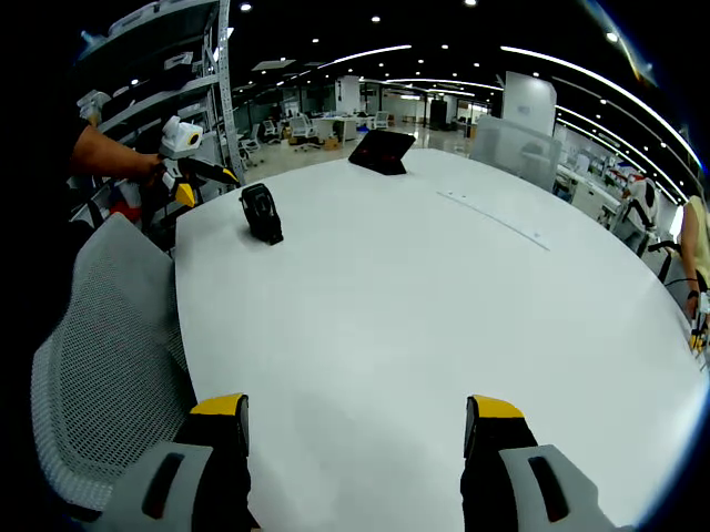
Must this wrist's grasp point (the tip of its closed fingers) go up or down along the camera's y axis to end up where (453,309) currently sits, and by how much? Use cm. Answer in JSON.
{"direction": "up", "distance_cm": 3.1}

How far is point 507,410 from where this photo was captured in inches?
3.25

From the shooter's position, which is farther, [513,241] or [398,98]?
[398,98]

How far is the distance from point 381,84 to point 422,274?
6.808 meters

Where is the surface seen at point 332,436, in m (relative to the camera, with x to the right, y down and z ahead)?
(-0.020, 0.120, 0.154)

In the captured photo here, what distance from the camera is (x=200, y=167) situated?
0.356 meters

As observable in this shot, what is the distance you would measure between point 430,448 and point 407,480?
32mm

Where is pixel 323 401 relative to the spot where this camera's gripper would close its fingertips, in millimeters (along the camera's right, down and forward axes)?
(-33, 38, 51)

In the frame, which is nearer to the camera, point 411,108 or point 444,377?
point 444,377

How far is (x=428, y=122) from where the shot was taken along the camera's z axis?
15.854 feet

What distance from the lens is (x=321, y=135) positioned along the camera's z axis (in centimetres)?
391.5

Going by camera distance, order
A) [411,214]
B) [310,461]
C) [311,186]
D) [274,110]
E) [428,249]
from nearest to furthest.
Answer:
[310,461] → [428,249] → [411,214] → [311,186] → [274,110]

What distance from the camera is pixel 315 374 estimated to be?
0.642 feet

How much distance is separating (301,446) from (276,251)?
0.273m

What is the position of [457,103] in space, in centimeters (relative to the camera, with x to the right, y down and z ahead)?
(259.9, -466.2, 440.1)

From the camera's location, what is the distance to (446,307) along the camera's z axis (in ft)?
0.809

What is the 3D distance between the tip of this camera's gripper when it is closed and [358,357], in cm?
8.2

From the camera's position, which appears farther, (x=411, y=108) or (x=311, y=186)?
(x=411, y=108)

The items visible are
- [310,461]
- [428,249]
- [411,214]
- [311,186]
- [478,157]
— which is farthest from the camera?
[478,157]

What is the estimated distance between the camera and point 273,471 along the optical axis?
0.127 m

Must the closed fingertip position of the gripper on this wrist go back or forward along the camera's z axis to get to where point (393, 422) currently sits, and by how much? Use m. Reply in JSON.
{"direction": "forward", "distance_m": 0.036}

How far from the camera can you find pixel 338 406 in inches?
6.82

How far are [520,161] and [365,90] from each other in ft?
19.372

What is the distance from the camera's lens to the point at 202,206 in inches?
21.88

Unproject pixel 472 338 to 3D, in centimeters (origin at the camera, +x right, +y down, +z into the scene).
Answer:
(11.6, 5.8, 21.4)

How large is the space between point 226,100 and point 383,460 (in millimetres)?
1456

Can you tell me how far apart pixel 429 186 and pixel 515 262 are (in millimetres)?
298
